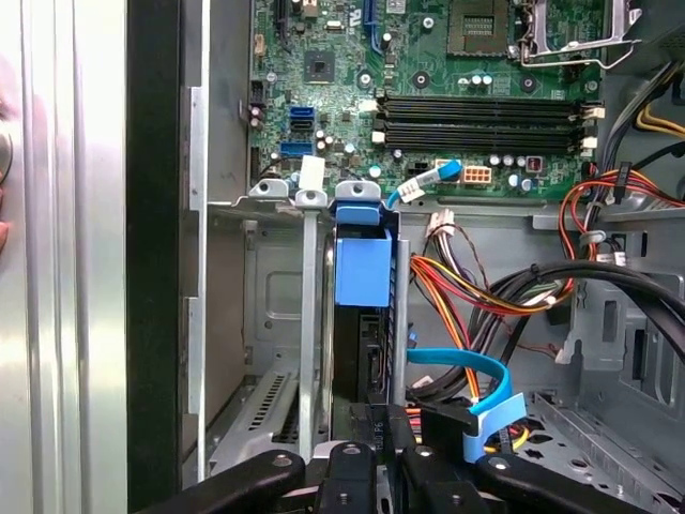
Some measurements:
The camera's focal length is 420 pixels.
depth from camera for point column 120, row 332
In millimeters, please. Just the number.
333
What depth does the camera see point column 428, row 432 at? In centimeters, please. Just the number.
12.9
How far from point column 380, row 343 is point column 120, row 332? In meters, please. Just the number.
0.250
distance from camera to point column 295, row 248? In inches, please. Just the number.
12.6
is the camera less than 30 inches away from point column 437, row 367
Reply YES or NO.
YES
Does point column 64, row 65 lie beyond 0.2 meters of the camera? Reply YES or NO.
YES
